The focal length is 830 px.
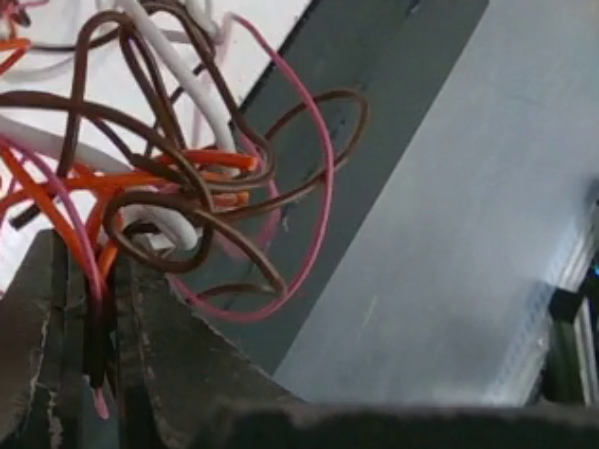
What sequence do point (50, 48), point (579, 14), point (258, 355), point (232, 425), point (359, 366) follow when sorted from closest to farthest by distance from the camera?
point (232, 425) → point (50, 48) → point (258, 355) → point (359, 366) → point (579, 14)

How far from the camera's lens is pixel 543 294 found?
30.82 inches

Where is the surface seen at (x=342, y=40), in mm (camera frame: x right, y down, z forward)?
(18, -83, 380)

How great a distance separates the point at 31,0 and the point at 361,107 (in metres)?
0.21

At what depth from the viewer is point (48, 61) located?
0.24 m

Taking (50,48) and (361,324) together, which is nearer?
(50,48)

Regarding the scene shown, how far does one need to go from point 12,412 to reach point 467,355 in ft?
2.01

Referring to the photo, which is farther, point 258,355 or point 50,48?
point 258,355

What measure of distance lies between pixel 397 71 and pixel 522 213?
27.4 cm

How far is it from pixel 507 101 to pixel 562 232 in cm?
23.4

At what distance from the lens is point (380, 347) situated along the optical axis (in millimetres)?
517

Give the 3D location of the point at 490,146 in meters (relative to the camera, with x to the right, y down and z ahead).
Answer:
(0.120, -0.052, 0.573)

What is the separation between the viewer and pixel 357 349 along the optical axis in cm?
49.0

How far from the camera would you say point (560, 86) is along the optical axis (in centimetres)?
66.2

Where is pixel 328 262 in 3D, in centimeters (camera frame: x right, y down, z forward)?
(1.3, 1.8, 42.8)

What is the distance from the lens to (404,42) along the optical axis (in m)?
0.43

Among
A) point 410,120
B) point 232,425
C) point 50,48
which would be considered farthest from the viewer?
point 410,120

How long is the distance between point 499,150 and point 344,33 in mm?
244

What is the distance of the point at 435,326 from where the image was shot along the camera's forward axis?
1.920 ft

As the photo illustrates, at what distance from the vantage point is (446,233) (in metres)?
0.55

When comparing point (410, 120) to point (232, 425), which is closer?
point (232, 425)

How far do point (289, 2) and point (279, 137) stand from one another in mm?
57

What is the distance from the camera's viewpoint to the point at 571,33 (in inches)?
25.59
